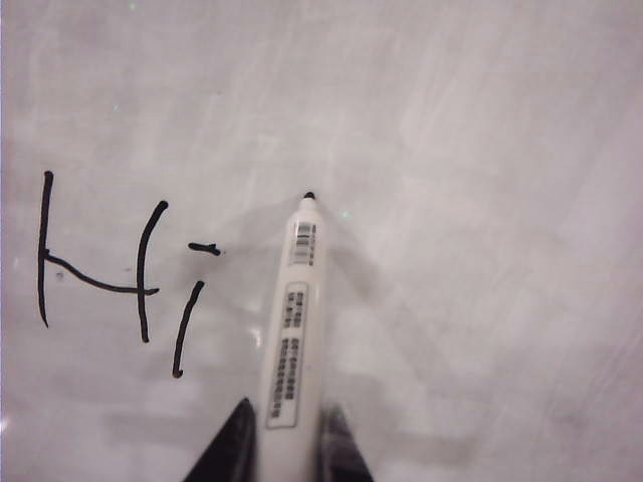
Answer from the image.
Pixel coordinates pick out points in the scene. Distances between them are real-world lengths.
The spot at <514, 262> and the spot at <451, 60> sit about 84 mm from each other.
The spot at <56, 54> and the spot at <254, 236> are 100 mm apart.
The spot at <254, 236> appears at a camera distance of 192 mm.
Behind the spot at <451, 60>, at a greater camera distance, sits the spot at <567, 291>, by 30 mm.
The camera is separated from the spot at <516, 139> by 169 mm.
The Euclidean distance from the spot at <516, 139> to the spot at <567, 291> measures 69 mm.
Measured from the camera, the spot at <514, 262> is 188 mm away.
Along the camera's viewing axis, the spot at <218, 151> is 180 mm out.
